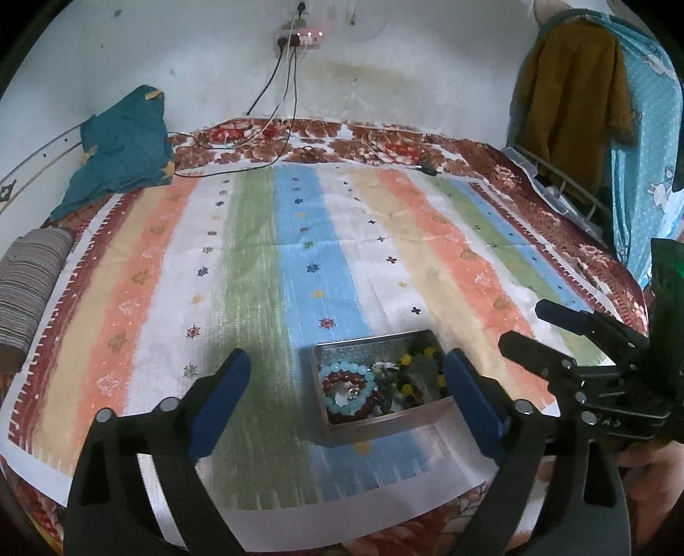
Which is closer to where the photo was taken from, the point at <406, 96> or the point at <201, 306>? Use a full sentence.
Between the point at <406, 96> and the point at <201, 306>, the one that comes first in depth is the point at <201, 306>.

Which is closer to where the photo was taken from, the point at <355, 286> or the point at <485, 466>? Use a full sentence.
Between the point at <355, 286> and the point at <485, 466>, the one that comes first in depth is the point at <485, 466>.

Which is closer to where the photo was taken from, the point at <480, 174> or the point at <545, 391>? Use a full sentence.
Between the point at <480, 174> and the point at <545, 391>, the one that comes first in depth is the point at <545, 391>.

The point at <359, 88> is how far from the camera? Use a full sentence.
From the lens, the point at <359, 88> is about 871 millimeters away.

How far would I have to move to get from the point at <406, 96> to the point at <485, 466> in a straight line? Use a full sentence.
Measured in 3D, the distance from the point at <406, 96> to the point at <485, 466> is 1253 millimeters.

Determine the distance from the point at <201, 306> to the point at <359, 88>. Use a full sentence.
The Euclidean distance from the point at <201, 306> to the point at <359, 88> measures 1024 millimeters.

